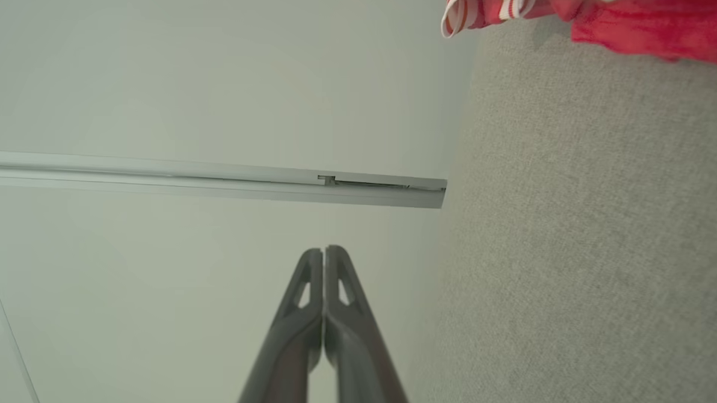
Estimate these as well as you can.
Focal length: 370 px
Input: Depth of pixel (7, 343) from the viewer? (Unit: inches)
Output: ~32.7 inches.
Input: Which is nearer to us in this shot, pixel (60, 91) or the grey fabric seen at (625, 261)?
Output: The grey fabric seen at (625, 261).
Input: What depth does the camera see pixel (193, 333) at? (Unit: inches)
Output: ~34.1 inches.
Input: Tell me the distance from the viewpoint to pixel (213, 108). (Unit: inches)
Output: ~26.8 inches.
Input: Give me the depth of pixel (166, 66). (Unit: inches)
Output: ~25.4 inches.
Input: Checking: how far is pixel (694, 53) from my camera right now? (Unit: inches)
Output: ~5.4 inches.
